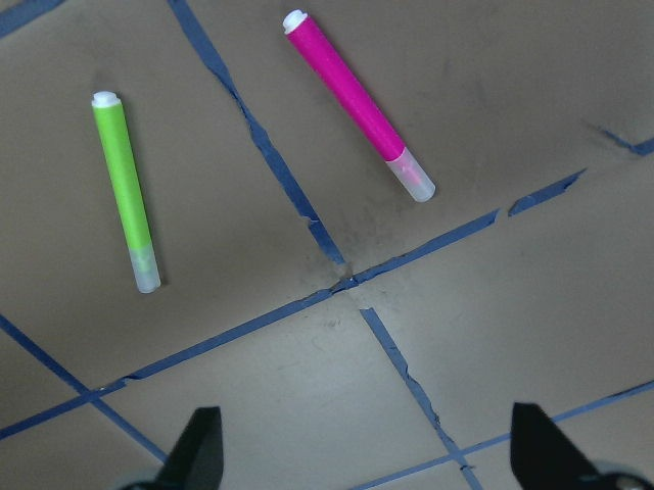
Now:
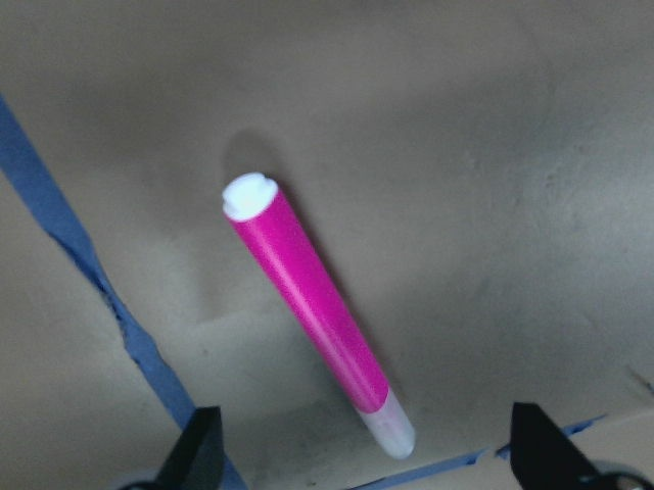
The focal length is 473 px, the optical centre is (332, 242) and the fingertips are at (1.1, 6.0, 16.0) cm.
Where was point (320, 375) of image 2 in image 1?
[362, 147]
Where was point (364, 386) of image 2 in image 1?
[385, 139]
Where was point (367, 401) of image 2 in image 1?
[389, 151]
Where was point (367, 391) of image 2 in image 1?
[388, 143]
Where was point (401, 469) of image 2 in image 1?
[439, 232]
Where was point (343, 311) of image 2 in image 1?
[364, 93]
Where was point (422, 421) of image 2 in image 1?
[440, 181]
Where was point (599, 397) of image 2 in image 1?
[574, 153]
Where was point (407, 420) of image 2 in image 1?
[425, 174]
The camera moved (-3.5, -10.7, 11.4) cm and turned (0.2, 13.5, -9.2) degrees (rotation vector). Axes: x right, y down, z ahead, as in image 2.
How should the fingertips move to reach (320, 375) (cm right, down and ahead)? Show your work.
Match in image 1: (362, 147)
Lens distortion: small
Corrected for the turn = (362, 147) rotated by (-0.2, -13.5, 9.2) degrees = (265, 145)
Parallax in y = 145 - 375 = -230 px
Pixels from centre = 145 - 242 = -97 px
Depth = (focal length * move down - pixels from centre * move ahead) / parallax = (473 * (-10.7) - (-97) * 11.4) / (-230) = (-5061.1 - (-1105.8)) / (-230) = -3955.3 / (-230) = 17.2 cm
Right of the camera = (x - centre x) * depth / focal length = (320 - 332) * 17.2 / 473 = -0.4 cm
Down from the camera = (y - centre y) * depth / focal length = (375 - 242) * 17.2 / 473 = 4.8 cm
From the fingertips = (right, down, depth) - fingertips = (-0.4, 4.8, 17.2) - (1.1, 6.0, 16.0) = (-1.5, -1.2, 1.2) cm
Between the fingers? maybe
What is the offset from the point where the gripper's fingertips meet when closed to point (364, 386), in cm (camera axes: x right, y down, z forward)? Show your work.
Match in image 1: (385, 139)
Lens distortion: small
Corrected for the turn = (385, 139) rotated by (-0.2, -13.5, 9.2) degrees = (289, 142)
Parallax in y = 142 - 386 = -244 px
Pixels from centre = 142 - 242 = -100 px
Depth = (focal length * move down - pixels from centre * move ahead) / parallax = (473 * (-10.7) - (-100) * 11.4) / (-244) = (-5061.1 - (-1140)) / (-244) = -3921.1 / (-244) = 16.1 cm
Right of the camera = (x - centre x) * depth / focal length = (364 - 332) * 16.1 / 473 = 1.1 cm
Down from the camera = (y - centre y) * depth / focal length = (386 - 242) * 16.1 / 473 = 4.9 cm
From the fingertips = (right, down, depth) - fingertips = (1.1, 4.9, 16.1) - (1.1, 6.0, 16.0) = (0.0, -1.1, 0.1) cm
Between the fingers? maybe
